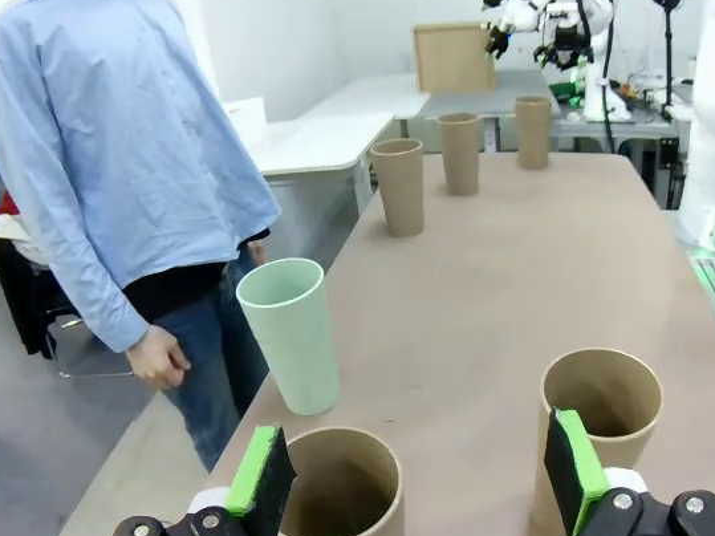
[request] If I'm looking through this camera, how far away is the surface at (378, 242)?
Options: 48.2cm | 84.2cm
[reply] 84.2cm
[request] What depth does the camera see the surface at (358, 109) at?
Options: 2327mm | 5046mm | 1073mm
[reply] 2327mm
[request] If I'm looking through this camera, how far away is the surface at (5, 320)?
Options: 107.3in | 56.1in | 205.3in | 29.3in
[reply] 107.3in
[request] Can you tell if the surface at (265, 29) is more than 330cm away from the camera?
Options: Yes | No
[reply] No
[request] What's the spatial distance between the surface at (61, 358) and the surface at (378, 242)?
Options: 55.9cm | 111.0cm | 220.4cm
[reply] 220.4cm
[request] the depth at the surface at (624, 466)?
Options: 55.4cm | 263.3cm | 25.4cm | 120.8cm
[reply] 25.4cm
